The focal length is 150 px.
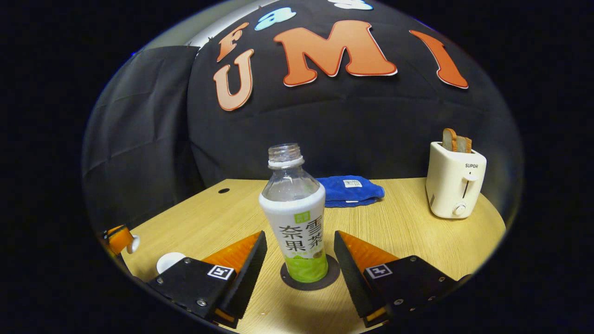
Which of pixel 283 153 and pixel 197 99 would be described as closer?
pixel 283 153

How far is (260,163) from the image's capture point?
601 mm

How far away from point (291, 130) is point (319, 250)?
1.384 ft

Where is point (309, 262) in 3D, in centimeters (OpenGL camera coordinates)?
(1.2, -11.4, -13.4)

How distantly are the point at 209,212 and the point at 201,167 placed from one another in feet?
1.838

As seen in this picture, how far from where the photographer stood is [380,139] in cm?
36.9

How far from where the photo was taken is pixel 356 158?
0.431 m

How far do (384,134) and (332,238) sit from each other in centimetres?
33.2

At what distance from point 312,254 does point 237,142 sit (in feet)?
1.963

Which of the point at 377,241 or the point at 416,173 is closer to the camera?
the point at 377,241

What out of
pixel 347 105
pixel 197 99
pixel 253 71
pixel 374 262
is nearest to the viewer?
pixel 374 262

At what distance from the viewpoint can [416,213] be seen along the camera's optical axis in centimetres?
24.8

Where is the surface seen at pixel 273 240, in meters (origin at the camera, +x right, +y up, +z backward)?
(-0.051, -0.161, -0.268)

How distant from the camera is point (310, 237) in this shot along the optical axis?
0.393 feet

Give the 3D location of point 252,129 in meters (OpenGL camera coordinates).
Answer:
(-0.180, 0.184, -0.538)

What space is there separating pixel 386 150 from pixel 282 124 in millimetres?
344

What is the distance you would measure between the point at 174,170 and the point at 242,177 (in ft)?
1.596

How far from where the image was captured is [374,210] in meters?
0.315

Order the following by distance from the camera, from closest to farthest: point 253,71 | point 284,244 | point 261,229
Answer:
point 284,244, point 261,229, point 253,71

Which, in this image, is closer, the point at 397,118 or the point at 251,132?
the point at 397,118

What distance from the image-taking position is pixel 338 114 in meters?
0.387

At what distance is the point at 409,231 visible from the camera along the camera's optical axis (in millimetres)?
208

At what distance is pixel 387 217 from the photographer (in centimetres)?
27.5
